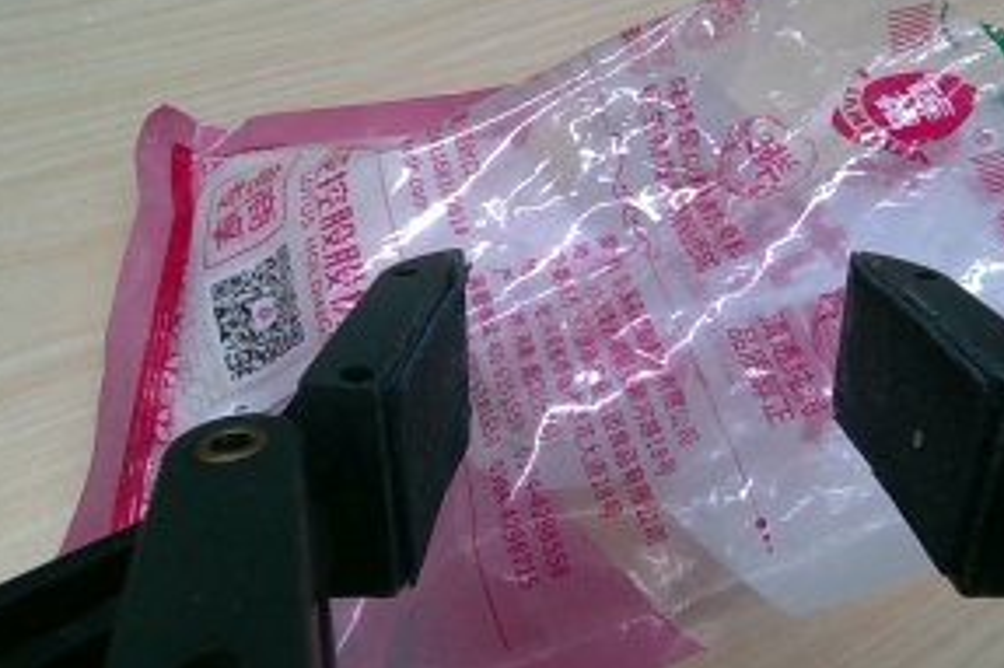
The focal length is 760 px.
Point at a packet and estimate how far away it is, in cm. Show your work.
Location: (809, 124)
Endpoints: (610, 38), (754, 615)
Apparent size = √((754 − 610)² + (615 − 38)²) = 595 px
Physical size ≈ 10.7 cm
Depth = focal length × physical size / apparent size = 760 × 10.7 / 595 = 13.7 cm
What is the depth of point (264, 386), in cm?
14.4
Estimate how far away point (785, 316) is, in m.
0.130
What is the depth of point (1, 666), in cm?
6.3
